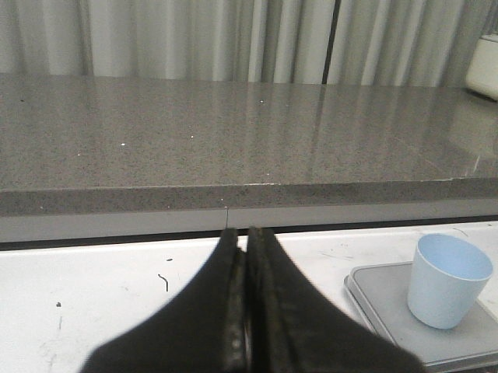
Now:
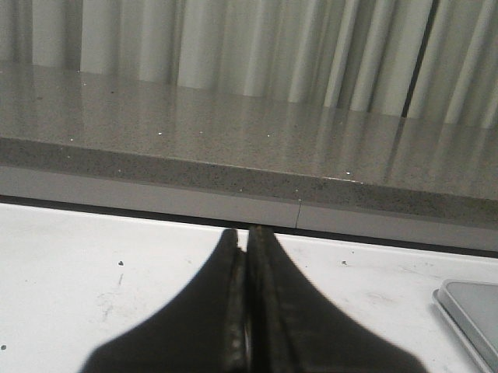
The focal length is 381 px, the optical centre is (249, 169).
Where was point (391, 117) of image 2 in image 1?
[311, 87]
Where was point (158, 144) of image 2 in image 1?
[78, 171]
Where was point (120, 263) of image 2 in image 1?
[58, 304]
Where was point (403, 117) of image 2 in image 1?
[323, 85]
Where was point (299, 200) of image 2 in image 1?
[226, 207]
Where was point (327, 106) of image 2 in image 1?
[251, 81]
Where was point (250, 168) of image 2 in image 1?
[174, 186]
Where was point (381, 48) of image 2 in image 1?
[297, 19]
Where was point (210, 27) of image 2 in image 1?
[119, 11]
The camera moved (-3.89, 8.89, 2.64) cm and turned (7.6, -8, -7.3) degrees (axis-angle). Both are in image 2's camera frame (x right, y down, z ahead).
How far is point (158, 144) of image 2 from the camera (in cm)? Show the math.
Same point in image 1: (78, 171)
Lens distortion: small
With the camera's turn undone = (78, 171) rotated by (-7.6, 8, 7.3) degrees = (136, 203)
Shift in y = 203 - 144 = 59 px
Pixels from centre = 203 - 169 = 34 px
Depth = (focal length × move down - pixels from centre × move ahead) / shift = (381 × 8.89 - 34 × 2.64) / 59 = (3387.09 - 89.76) / 59 = 3297.33 / 59 = 55.9 cm
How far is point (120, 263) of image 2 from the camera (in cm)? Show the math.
Same point in image 1: (58, 304)
Lens distortion: small
With the camera's turn undone = (58, 304) rotated by (-7.6, 8, 7.3) degrees = (94, 331)
Shift in y = 331 - 263 = 68 px
Pixels from centre = 331 - 169 = 162 px
Depth = (focal length × move down - pixels from centre × move ahead) / shift = (381 × 8.89 - 162 × 2.64) / 68 = (3387.09 - 427.68) / 68 = 2959.41 / 68 = 43.5 cm
